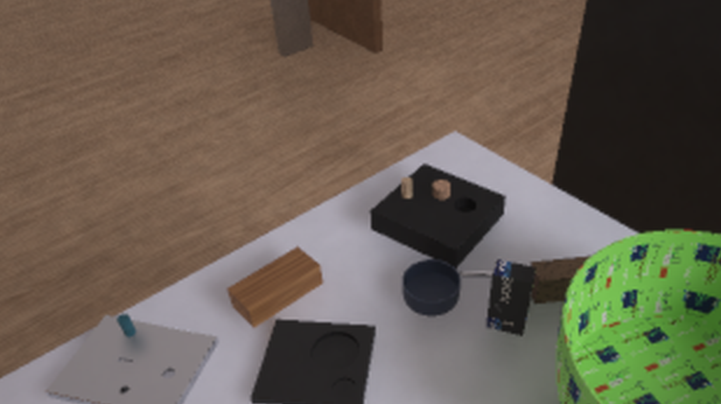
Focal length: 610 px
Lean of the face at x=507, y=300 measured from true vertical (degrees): 0
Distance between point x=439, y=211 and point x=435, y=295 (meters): 0.10
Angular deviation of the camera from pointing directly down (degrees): 51
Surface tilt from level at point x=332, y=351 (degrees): 1
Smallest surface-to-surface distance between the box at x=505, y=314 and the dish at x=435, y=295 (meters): 0.03
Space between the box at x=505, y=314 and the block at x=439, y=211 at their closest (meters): 0.06
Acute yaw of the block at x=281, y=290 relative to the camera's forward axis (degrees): 52
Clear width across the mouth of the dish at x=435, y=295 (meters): 0.05
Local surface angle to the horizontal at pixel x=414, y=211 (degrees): 0
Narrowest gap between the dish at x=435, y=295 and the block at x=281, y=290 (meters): 0.08
